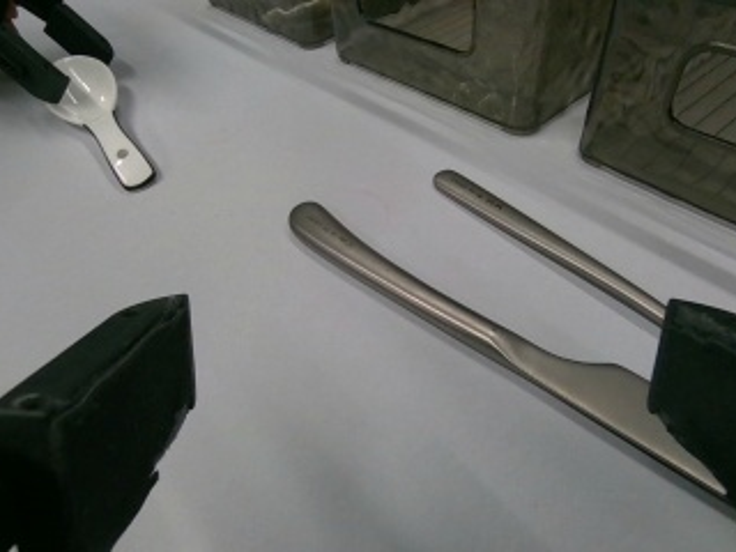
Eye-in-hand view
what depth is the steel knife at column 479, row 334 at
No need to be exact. 7 in, roughly.
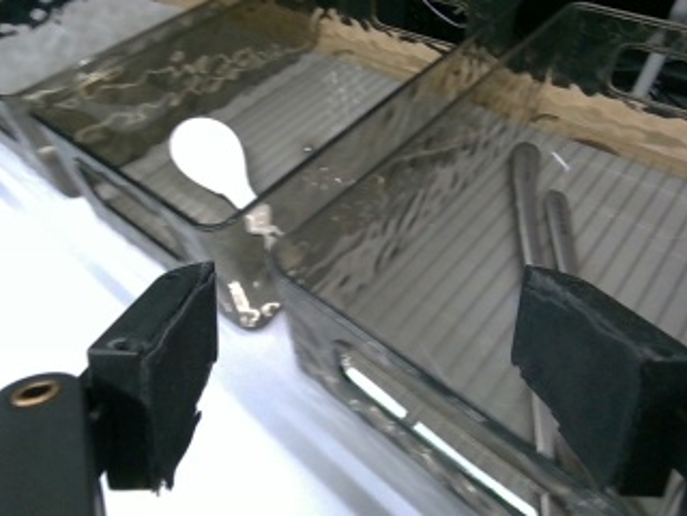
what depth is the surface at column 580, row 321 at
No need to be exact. 3 in, roughly.
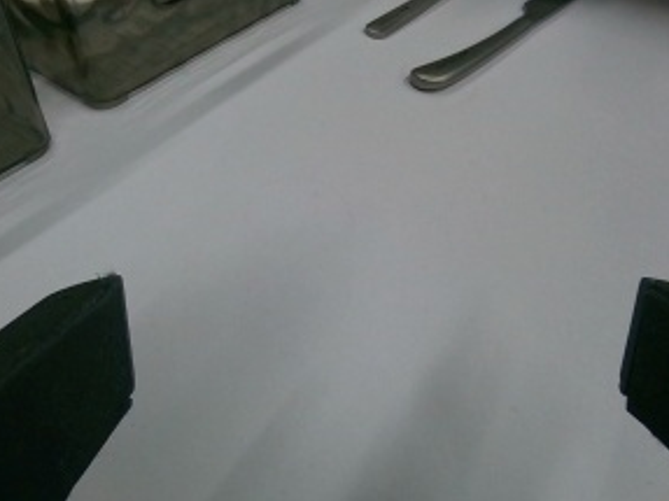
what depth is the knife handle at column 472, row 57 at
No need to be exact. 11 in, roughly.
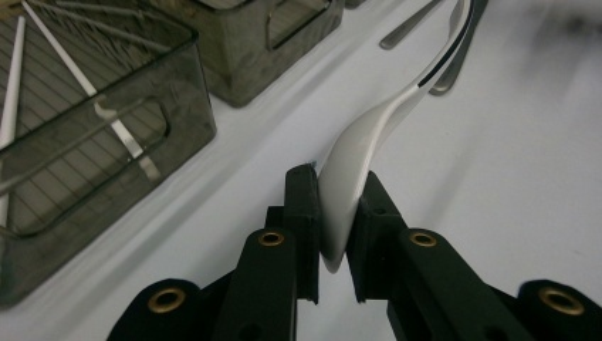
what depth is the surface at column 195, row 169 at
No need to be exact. 8 in, roughly.
